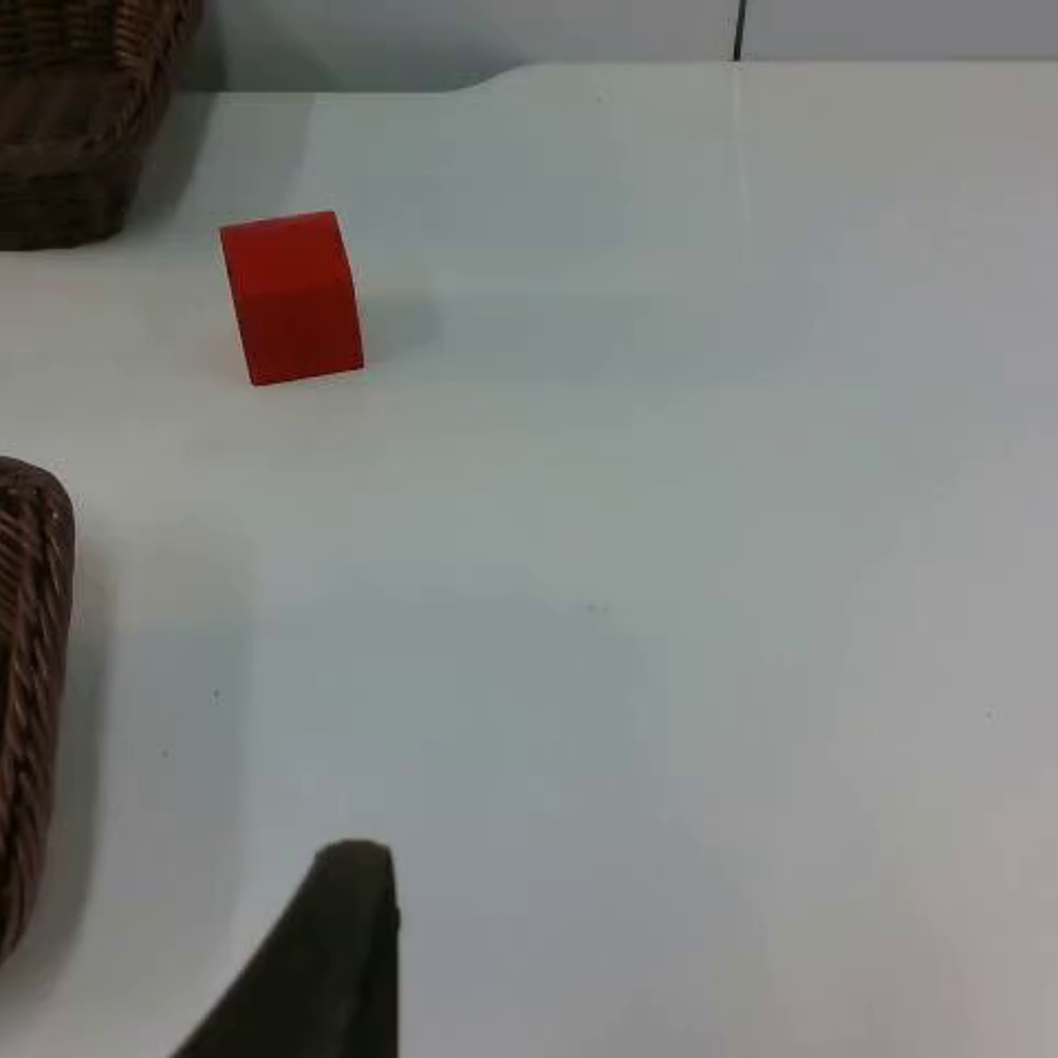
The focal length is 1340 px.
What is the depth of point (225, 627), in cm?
48.6
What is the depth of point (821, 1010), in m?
0.385
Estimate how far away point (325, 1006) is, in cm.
8.7
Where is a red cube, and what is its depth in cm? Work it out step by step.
Position in the image: (287, 263)
Endpoints: (279, 219), (306, 376)
Apparent size = sqrt((306 - 279)^2 + (376 - 219)^2) = 159 px
True size ≈ 6.4 cm
Depth = focal length * true size / apparent size = 1340 * 6.4 / 159 = 53.9 cm
